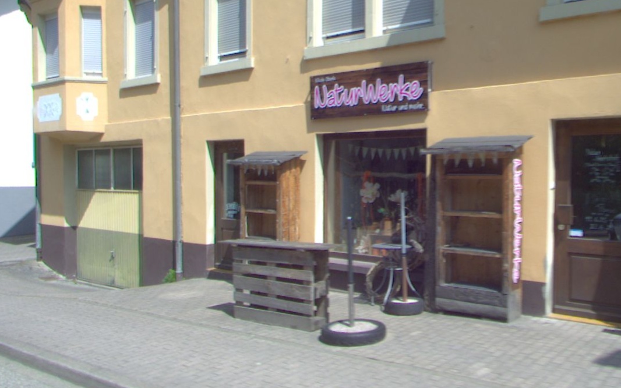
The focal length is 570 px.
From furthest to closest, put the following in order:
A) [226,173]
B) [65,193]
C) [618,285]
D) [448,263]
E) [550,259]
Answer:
[65,193] → [226,173] → [448,263] → [550,259] → [618,285]

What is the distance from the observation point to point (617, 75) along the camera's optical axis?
5.38 metres

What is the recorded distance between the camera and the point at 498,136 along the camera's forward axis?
20.6ft

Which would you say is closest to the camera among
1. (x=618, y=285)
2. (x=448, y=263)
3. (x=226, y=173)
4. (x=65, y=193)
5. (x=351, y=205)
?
(x=618, y=285)

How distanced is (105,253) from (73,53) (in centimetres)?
401

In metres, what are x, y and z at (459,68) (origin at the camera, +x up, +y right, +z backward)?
(1.45, 1.78, -6.68)

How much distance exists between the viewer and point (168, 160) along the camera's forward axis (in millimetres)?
10809

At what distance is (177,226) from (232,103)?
2533mm

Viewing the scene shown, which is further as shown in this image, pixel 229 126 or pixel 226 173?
pixel 226 173

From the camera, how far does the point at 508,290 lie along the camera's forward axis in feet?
18.9

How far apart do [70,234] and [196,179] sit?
4912 millimetres

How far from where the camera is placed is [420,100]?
6.92 m

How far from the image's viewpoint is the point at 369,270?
296 inches

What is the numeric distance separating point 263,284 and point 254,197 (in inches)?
109

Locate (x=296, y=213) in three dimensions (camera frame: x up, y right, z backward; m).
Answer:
(-0.27, -0.18, -8.34)

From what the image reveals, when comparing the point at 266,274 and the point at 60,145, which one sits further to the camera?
the point at 60,145

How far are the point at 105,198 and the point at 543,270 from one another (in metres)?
9.79

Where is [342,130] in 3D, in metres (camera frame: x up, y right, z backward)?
(0.85, 0.45, -7.94)

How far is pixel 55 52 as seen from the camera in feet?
42.7

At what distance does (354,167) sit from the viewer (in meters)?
9.12

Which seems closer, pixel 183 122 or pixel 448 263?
pixel 448 263

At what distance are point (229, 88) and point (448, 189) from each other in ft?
14.9

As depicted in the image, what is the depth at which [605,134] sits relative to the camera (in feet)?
18.5
